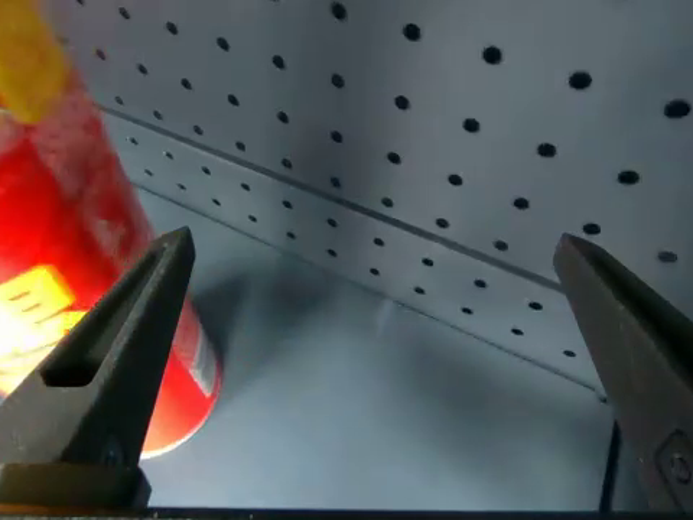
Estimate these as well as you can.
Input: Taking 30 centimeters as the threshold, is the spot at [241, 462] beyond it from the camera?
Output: nope
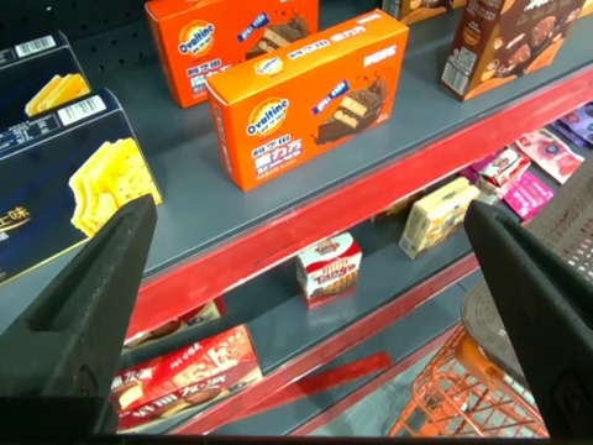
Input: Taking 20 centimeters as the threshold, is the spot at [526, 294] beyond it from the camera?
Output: nope
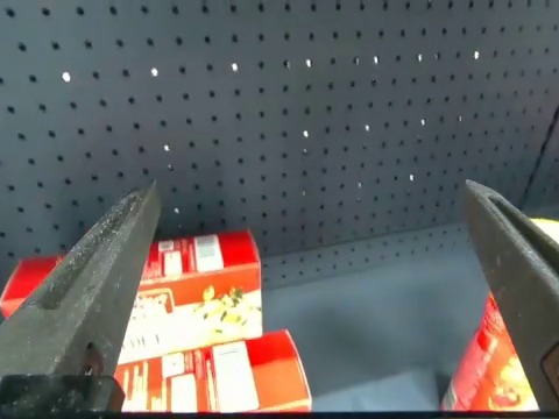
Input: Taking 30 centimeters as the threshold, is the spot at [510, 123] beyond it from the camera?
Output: yep
